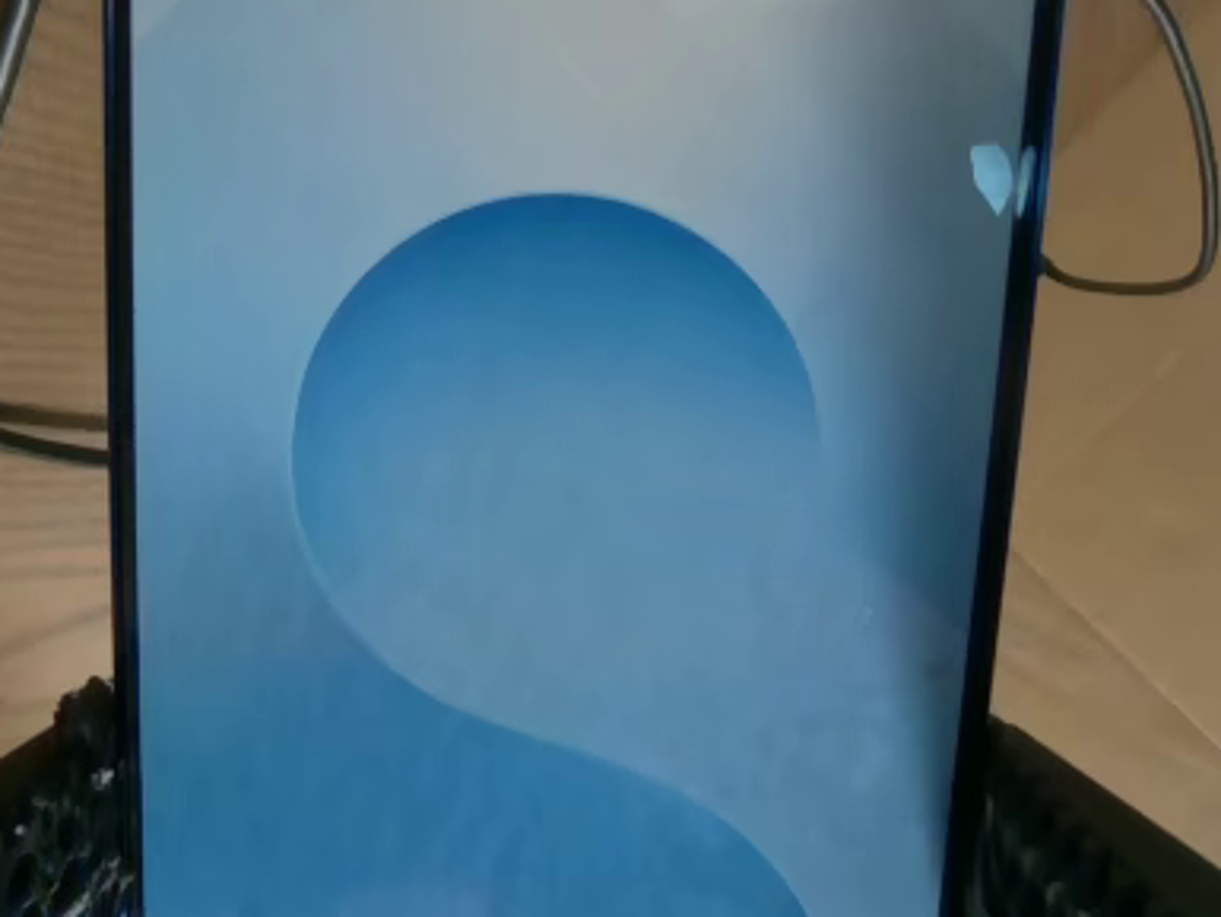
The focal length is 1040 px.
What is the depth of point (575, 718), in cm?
8.8
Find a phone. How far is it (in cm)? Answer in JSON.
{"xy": [581, 115], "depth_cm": 8.1}
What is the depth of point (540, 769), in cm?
8.9
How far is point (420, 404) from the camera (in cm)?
8.5
